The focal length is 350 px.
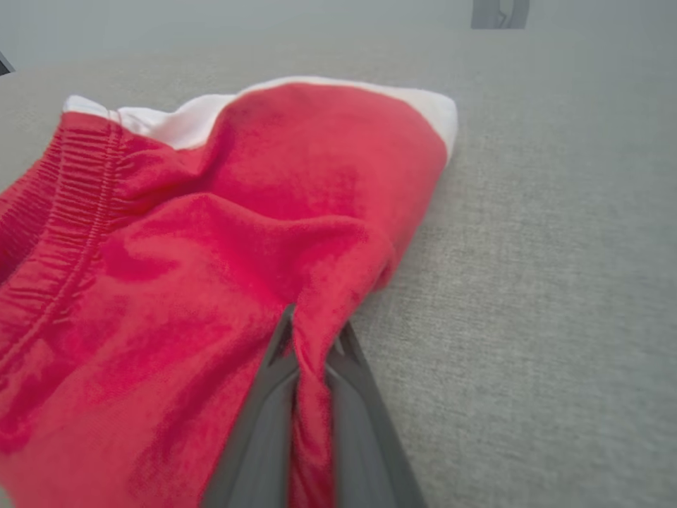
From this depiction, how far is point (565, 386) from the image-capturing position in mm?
97

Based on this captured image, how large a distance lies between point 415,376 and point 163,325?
0.265ft

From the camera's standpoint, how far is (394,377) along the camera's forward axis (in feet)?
0.340

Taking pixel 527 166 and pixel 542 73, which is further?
pixel 542 73

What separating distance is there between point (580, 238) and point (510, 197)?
28mm

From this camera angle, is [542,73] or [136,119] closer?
[136,119]

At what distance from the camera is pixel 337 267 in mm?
96

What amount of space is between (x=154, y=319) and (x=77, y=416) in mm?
37

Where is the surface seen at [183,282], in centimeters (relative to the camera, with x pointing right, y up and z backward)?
(-5.3, -1.0, -11.5)

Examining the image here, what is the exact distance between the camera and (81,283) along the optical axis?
12.4 centimetres

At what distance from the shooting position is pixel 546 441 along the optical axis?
0.090m

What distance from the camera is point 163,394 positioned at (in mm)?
95

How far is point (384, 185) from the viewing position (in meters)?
0.114

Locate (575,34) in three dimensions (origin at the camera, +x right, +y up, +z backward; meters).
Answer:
(0.144, 0.134, -0.230)

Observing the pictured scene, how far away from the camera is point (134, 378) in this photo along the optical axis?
0.102 m

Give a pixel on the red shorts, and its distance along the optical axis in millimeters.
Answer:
(197, 232), 128 millimeters

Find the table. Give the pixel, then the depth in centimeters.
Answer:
(563, 247), 12.4 centimeters

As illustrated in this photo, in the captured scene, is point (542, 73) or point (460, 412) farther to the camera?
point (542, 73)

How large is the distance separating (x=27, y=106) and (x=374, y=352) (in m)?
0.388
